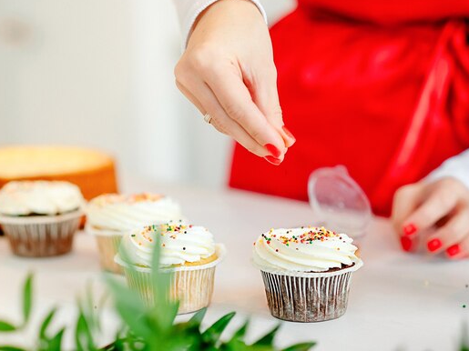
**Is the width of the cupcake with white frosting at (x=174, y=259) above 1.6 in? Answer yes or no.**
Yes

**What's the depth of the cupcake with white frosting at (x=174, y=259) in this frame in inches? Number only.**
33.7

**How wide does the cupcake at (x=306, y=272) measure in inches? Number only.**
2.8

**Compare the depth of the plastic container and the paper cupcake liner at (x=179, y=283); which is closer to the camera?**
paper cupcake liner

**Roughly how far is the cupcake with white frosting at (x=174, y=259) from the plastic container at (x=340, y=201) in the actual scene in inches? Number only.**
8.2

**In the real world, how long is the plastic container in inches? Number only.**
2.6

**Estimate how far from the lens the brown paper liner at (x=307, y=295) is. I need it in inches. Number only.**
32.2

